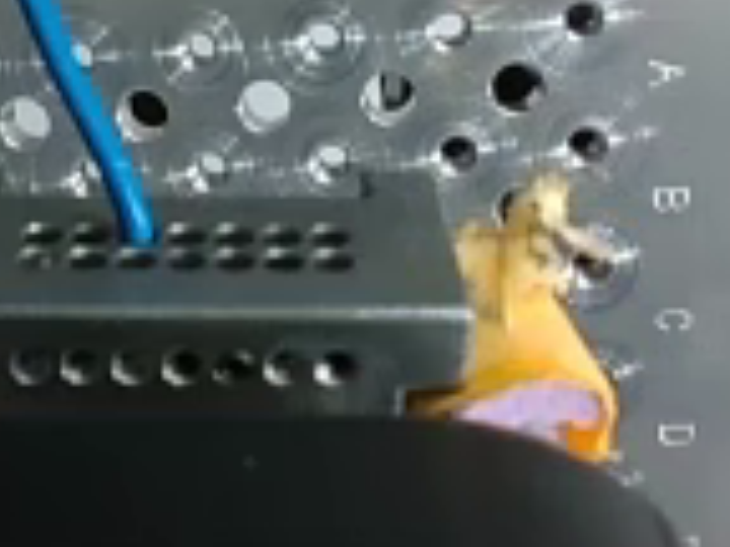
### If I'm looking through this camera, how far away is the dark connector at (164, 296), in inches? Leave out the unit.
4.6

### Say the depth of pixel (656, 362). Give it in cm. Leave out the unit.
25.9

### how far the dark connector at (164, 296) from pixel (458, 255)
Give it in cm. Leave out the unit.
3.0

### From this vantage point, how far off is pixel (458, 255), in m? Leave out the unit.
0.134

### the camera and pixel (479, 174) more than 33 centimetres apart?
no

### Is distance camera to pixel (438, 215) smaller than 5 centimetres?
no

